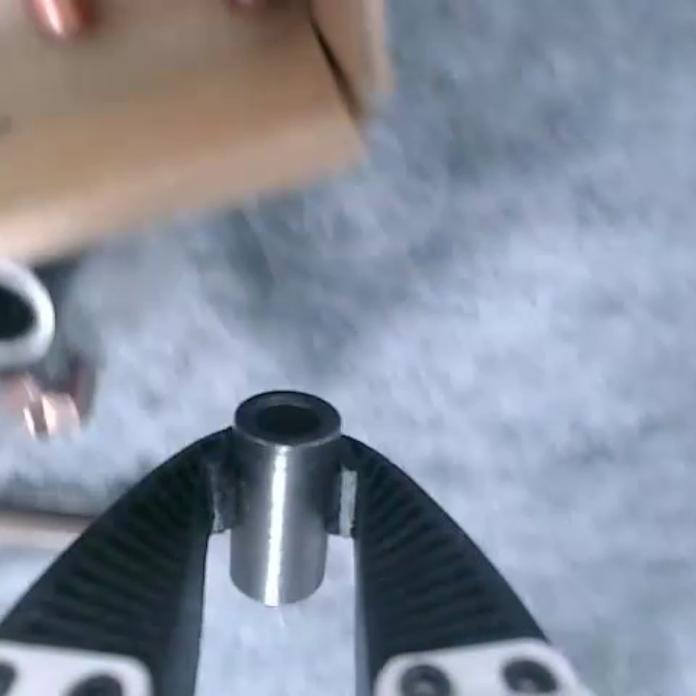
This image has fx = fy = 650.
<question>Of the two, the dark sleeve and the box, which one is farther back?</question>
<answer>dark sleeve</answer>
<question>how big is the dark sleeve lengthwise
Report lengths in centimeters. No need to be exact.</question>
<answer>4</answer>
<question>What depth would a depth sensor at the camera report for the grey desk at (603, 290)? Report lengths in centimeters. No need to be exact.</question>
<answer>13</answer>
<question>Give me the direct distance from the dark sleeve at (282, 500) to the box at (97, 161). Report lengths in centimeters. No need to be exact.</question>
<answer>6</answer>
